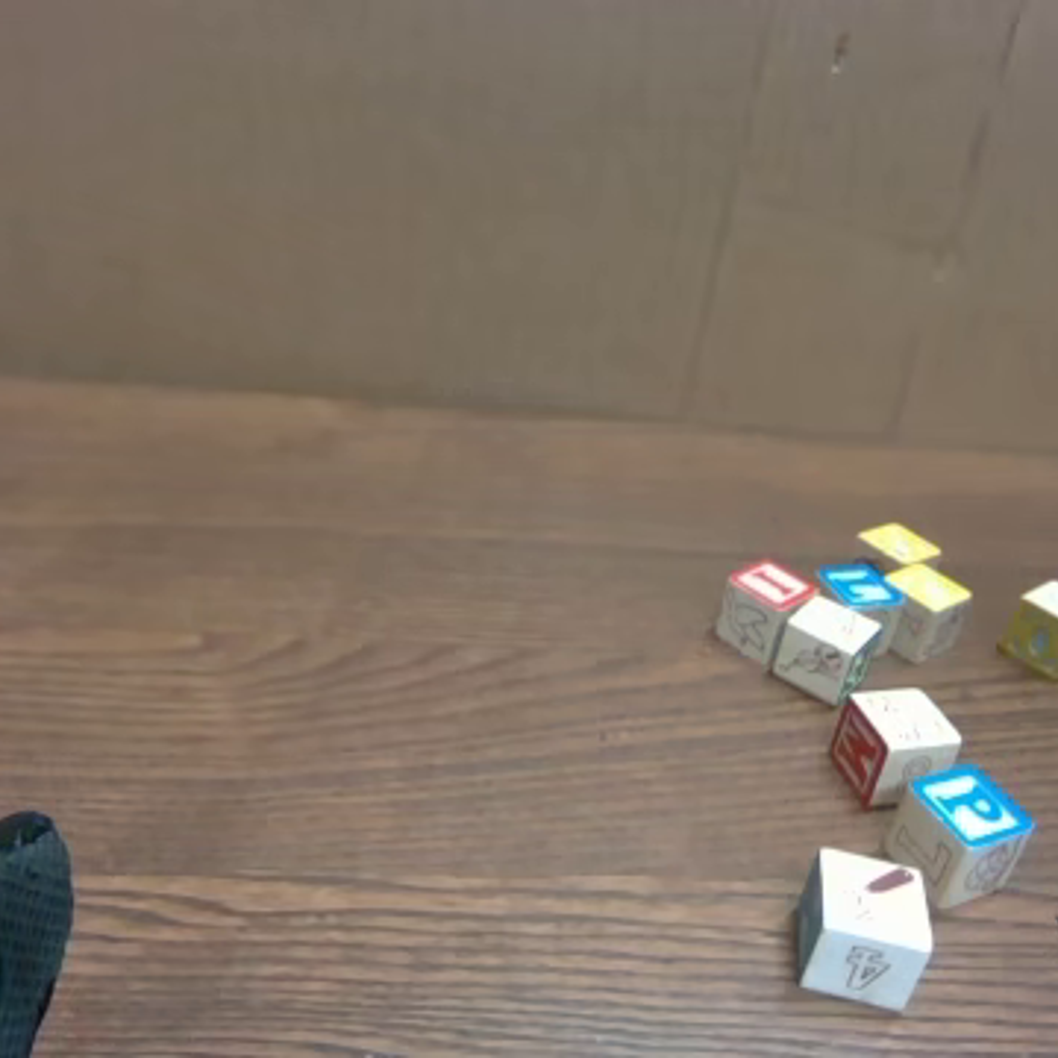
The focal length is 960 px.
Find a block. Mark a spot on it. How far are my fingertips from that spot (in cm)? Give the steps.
Where the fingertips would meet: pixel (545, 869), depth: about 9.5 cm
Block: pixel (865, 941), depth: about 26.3 cm
Forward = object depth - fingertip depth = 26.3 - 9.5 = 16.8 cm
Right of the fingertips: about 8.7 cm
Down from the fingertips: about 8.0 cm
Straight-line distance = sqrt(forward^2 + right^2 + down^2) = sqrt(16.8^2 + 8.7^2 + 8.0^2) = 20.5 cm
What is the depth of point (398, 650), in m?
0.392
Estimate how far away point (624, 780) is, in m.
0.344
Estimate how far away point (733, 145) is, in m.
0.552
